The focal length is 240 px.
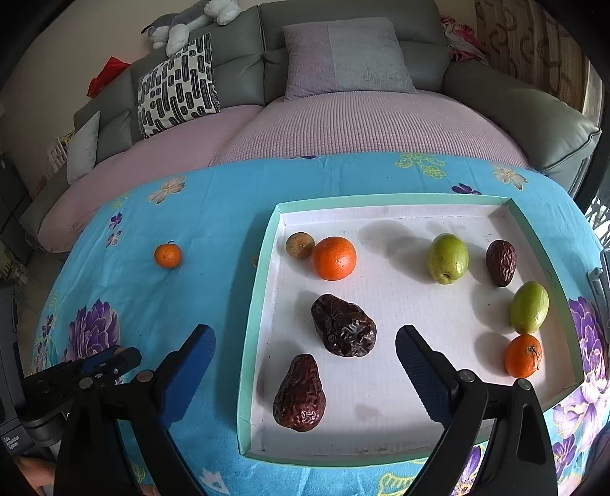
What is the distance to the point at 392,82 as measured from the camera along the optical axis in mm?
496

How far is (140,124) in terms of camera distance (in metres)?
0.66

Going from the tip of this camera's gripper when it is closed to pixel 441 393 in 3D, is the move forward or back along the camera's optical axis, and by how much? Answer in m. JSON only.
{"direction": "back", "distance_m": 0.066}

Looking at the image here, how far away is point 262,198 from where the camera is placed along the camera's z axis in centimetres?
29.6

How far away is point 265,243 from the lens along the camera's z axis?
0.21 metres

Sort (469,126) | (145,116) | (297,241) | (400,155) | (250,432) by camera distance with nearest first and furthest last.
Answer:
(250,432) → (297,241) → (400,155) → (469,126) → (145,116)

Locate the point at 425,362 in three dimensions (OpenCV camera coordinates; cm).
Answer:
(4.8, 3.9, 7.7)

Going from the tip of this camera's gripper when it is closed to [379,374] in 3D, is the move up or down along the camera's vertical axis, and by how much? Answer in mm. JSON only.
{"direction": "down", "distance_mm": 45}

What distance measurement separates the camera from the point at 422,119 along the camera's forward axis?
1.235ft

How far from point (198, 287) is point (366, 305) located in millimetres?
169

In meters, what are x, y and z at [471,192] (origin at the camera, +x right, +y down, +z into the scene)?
(0.225, -0.095, 0.244)

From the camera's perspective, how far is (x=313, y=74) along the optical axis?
0.53m

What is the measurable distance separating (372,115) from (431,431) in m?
0.53

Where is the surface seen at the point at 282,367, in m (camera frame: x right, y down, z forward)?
(-0.016, 0.081, 0.166)

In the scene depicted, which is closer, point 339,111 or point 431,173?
point 431,173

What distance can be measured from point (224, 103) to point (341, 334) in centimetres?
96.5

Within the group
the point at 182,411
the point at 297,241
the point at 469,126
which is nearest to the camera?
the point at 182,411

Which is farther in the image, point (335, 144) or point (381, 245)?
point (335, 144)

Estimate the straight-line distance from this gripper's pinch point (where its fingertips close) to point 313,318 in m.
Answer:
0.04

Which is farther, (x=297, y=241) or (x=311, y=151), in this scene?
(x=311, y=151)

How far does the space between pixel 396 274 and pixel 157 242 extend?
1.014 feet

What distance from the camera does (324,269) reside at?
187mm

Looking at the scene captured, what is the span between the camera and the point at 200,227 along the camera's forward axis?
0.29 metres

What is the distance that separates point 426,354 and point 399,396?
8.3 centimetres

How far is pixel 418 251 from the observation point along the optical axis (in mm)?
208

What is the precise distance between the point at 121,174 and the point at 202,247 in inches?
23.97

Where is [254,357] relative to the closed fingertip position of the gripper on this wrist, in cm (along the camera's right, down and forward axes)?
(-3.7, 3.2, 2.8)
